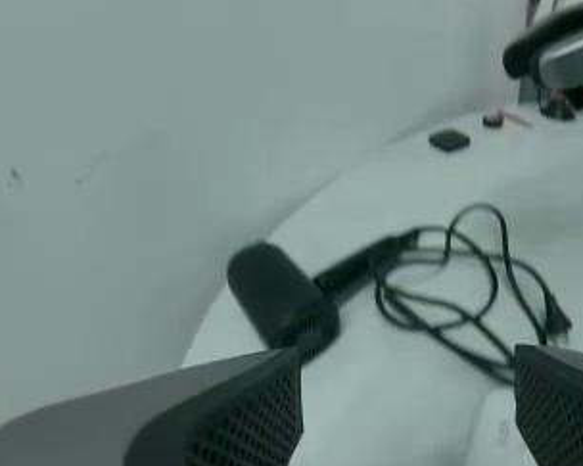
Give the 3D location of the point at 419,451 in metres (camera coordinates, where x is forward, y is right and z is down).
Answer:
(0.177, 0.079, 0.167)

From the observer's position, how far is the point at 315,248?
36.5 cm

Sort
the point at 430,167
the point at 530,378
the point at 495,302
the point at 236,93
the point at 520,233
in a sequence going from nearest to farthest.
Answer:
the point at 530,378 → the point at 495,302 → the point at 520,233 → the point at 236,93 → the point at 430,167

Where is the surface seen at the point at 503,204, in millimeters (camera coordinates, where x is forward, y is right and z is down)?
(302, 267, -35)

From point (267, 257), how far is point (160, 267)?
0.167m

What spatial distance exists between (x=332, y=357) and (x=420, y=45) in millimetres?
523

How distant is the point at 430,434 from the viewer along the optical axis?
182 millimetres

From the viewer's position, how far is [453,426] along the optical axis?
17.7 cm

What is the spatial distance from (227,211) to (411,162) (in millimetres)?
288

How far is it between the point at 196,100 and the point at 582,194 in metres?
0.511

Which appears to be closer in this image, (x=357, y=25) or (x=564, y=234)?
(x=564, y=234)

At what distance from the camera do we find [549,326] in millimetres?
183

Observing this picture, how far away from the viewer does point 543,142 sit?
358mm

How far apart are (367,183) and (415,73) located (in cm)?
23.9

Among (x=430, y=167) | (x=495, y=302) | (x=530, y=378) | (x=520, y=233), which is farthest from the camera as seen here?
(x=430, y=167)

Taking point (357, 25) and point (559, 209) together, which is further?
point (357, 25)

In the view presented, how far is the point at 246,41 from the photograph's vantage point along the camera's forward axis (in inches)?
12.67

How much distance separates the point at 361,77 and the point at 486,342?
16.04 inches

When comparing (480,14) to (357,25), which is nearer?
(357,25)

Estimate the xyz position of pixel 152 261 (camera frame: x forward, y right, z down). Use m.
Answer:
(0.363, -0.166, 0.035)

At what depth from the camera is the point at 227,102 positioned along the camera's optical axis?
34.2cm

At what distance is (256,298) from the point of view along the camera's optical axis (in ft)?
0.847

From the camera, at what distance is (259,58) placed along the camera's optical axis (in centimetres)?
33.8
